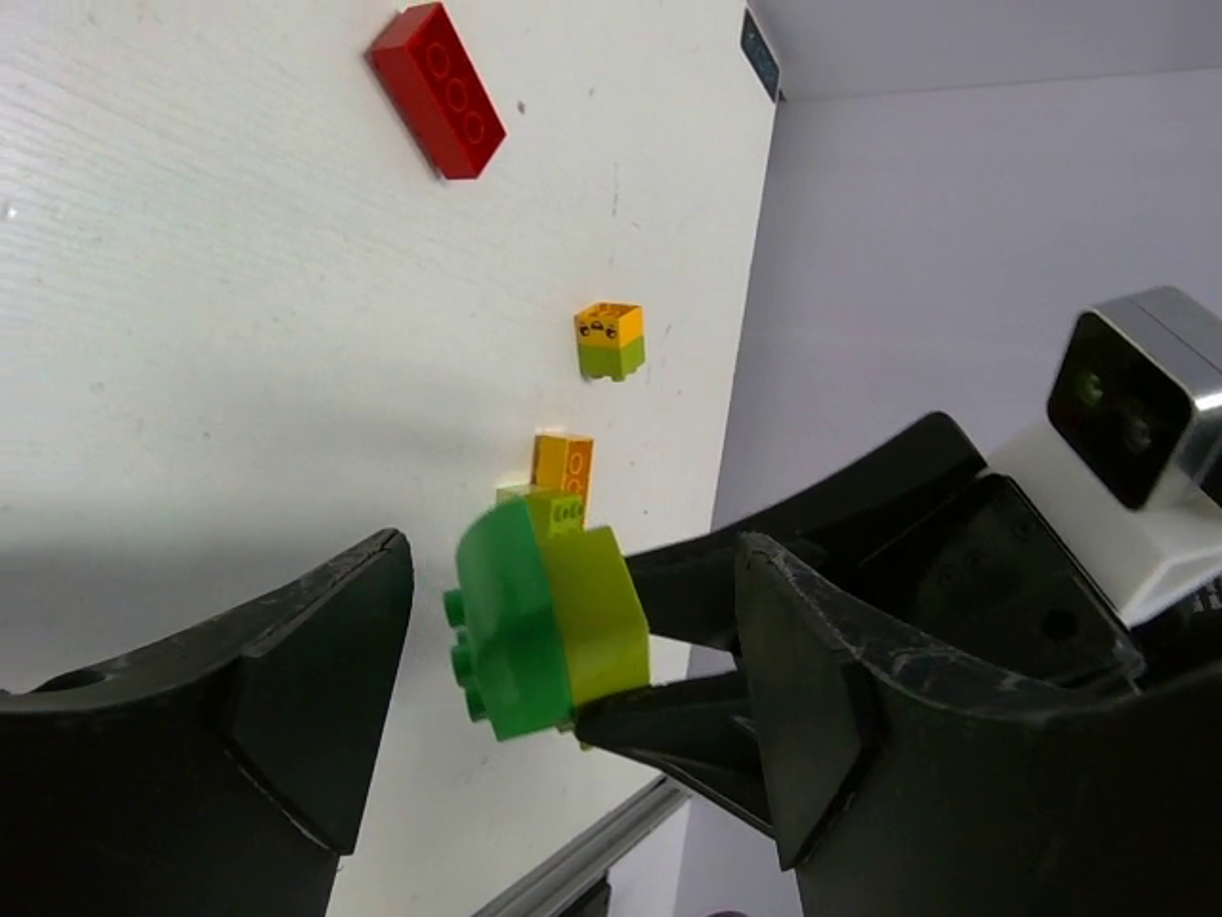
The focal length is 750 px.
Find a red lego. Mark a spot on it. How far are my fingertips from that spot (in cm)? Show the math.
Where the fingertips would meet: pixel (569, 550), depth ≈ 14.9 cm
Red lego: pixel (422, 65), depth ≈ 30.2 cm
Ahead = object depth - fingertip depth = 30.2 - 14.9 = 15.3 cm
Right of the fingertips ≈ -6.5 cm
Down from the fingertips ≈ -17.9 cm
Total distance = √(ahead² + right² + down²) = √(15.3² + (-6.5)² + (-17.9)²) = 24.4 cm
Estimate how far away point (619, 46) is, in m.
0.466
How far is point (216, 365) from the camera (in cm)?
26.9
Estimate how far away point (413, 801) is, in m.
0.406
